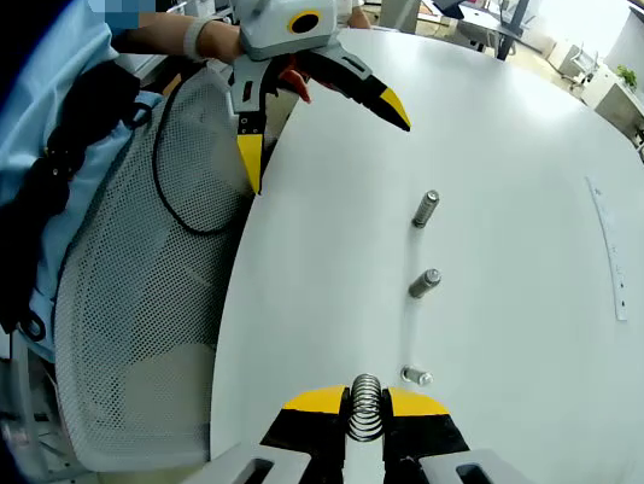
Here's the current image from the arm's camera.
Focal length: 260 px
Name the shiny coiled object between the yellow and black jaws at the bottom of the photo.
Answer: A metal spring
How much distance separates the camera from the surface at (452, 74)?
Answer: 41.8 centimeters
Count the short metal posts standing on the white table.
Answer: Three
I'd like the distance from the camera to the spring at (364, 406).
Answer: 8.9 centimeters
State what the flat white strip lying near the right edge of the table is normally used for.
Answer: Measuring lengths
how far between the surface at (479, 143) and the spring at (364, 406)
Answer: 39.7 centimeters
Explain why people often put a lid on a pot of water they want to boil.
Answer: The lid traps heat and steam, so the water boils sooner.
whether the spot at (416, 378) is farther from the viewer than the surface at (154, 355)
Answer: no
